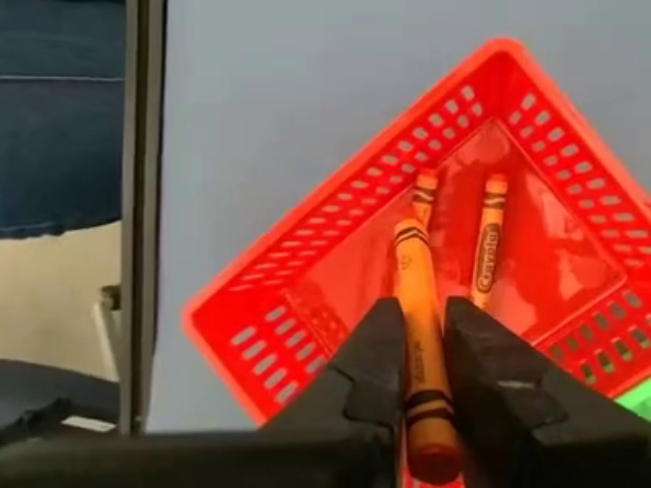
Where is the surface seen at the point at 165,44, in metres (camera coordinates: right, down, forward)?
(-0.075, -0.095, 0.258)

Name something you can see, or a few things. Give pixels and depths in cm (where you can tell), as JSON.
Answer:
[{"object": "orange crayon", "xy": [415, 319]}, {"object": "red tray", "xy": [575, 204], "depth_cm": 19.6}]

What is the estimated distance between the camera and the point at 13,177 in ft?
1.450

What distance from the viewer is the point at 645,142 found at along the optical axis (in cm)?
19.5

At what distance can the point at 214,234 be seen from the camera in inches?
10.31

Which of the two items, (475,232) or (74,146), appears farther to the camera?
(74,146)

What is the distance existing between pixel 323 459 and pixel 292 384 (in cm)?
19.1

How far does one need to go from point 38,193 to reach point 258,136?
0.937 feet

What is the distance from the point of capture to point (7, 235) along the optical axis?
0.482m

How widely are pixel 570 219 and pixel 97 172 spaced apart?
0.373 meters

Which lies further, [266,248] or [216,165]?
[216,165]

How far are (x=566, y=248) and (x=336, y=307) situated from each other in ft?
0.338

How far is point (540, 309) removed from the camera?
213 millimetres

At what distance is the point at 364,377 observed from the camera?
0.232 ft

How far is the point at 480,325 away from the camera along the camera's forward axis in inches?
3.45

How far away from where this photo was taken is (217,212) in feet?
0.852

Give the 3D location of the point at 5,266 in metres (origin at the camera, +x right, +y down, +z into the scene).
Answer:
(-0.751, 0.053, 1.321)

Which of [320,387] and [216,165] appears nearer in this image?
[320,387]
